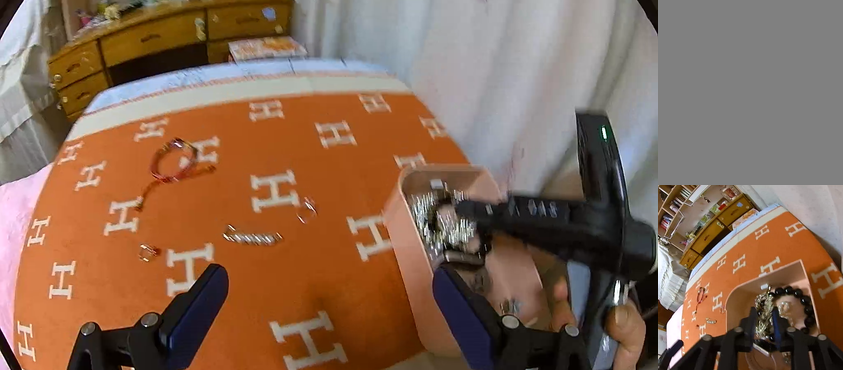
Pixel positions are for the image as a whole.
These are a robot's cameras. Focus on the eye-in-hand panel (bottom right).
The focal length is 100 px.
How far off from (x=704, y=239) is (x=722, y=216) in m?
0.34

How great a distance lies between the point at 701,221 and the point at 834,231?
167.6 centimetres

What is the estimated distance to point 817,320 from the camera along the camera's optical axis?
0.244ft

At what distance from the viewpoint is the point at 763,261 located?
221 mm

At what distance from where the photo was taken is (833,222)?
11.6 centimetres

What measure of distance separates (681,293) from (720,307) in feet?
5.57

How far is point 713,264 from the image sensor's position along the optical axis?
400mm

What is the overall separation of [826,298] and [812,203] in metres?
0.16

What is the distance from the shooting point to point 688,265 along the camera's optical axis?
1.26 meters

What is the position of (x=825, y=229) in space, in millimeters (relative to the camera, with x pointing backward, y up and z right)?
(-147, 99, 144)

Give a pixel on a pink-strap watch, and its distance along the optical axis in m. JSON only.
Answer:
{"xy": [763, 349], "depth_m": 0.109}

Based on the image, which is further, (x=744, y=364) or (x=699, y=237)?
(x=699, y=237)

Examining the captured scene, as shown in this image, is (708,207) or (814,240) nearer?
(814,240)

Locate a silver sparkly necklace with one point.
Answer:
(763,311)

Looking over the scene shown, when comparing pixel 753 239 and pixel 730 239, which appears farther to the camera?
pixel 730 239

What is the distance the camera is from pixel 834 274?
0.377 ft

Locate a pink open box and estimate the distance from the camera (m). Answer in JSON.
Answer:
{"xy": [736, 301], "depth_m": 0.171}

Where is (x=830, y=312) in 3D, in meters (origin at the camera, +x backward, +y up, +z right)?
(-0.100, -0.045, 0.104)

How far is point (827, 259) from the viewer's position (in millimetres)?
132

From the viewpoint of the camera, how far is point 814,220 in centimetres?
15.5

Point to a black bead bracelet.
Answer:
[807,303]
